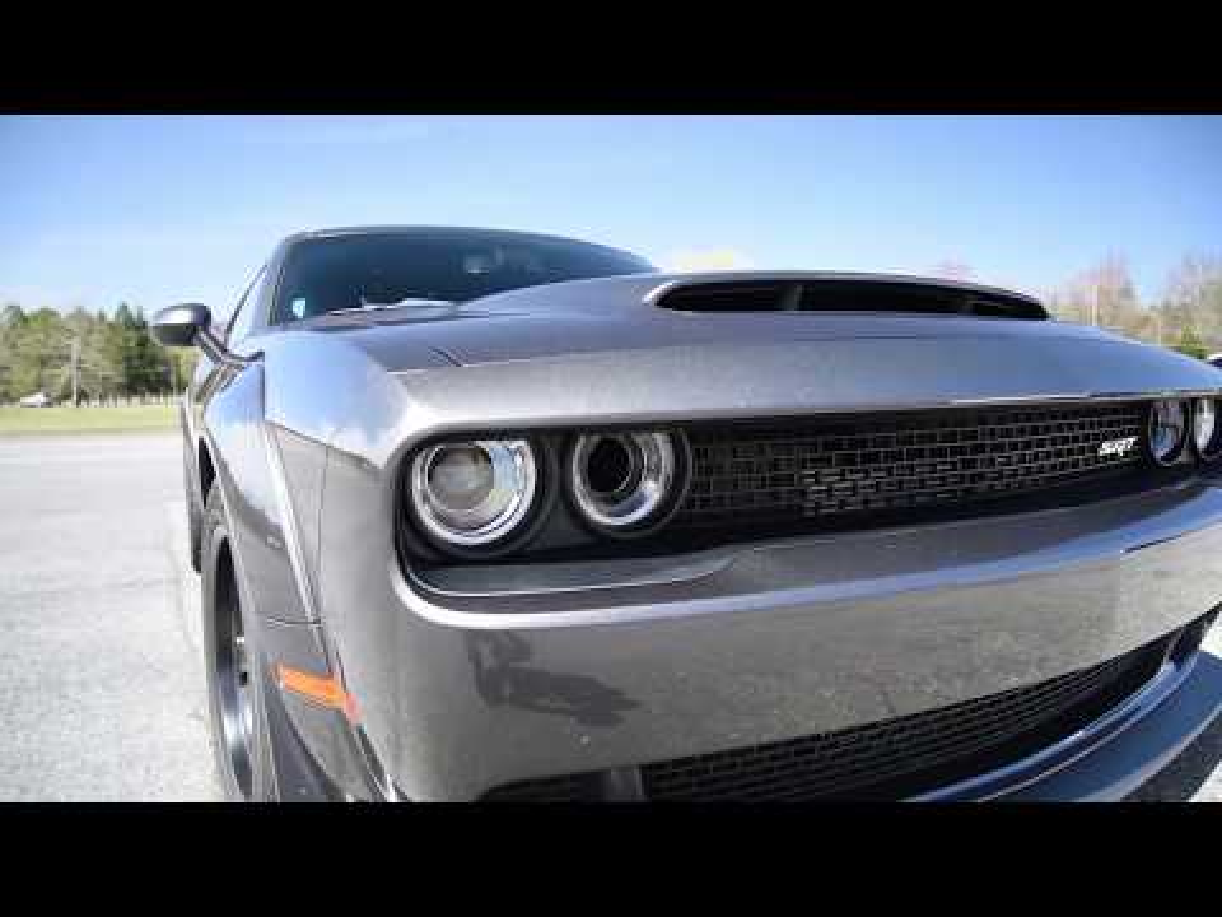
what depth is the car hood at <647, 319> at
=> 1542 mm
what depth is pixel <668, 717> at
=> 1316 mm
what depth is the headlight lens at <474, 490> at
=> 1365 mm
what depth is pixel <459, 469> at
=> 1360 mm
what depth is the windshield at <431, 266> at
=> 2953 mm
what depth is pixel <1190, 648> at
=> 2181 mm
